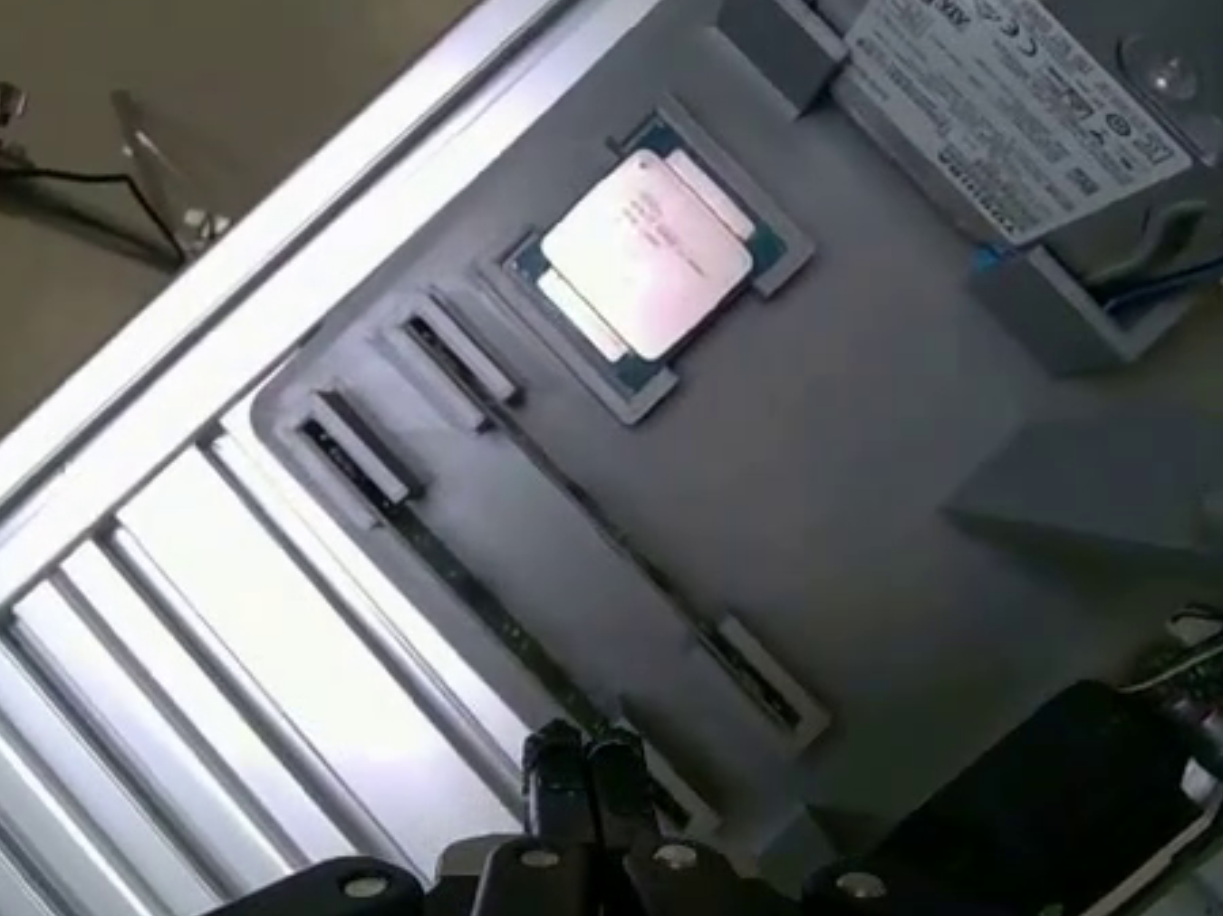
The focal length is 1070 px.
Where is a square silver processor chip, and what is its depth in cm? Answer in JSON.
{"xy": [648, 251], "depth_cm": 26.3}
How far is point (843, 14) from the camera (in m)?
0.23
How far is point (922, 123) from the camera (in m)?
0.24
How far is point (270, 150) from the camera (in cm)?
117.7
